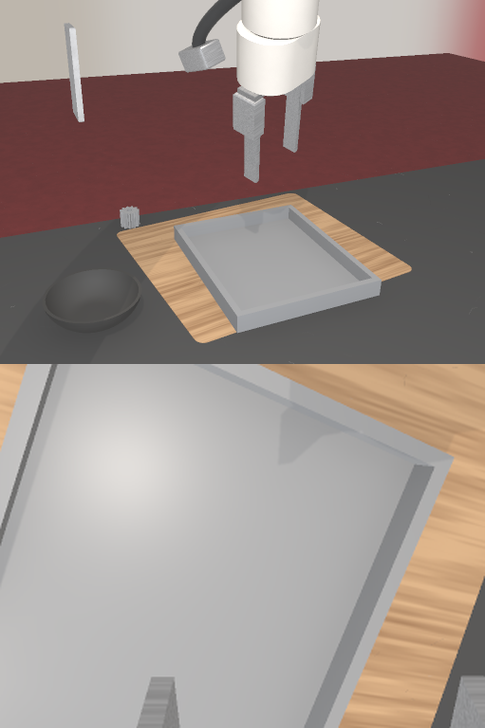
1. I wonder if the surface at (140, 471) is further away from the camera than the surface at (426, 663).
Nope.
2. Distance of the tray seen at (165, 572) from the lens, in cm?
22.3 cm.
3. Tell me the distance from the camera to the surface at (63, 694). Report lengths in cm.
22.4 cm.
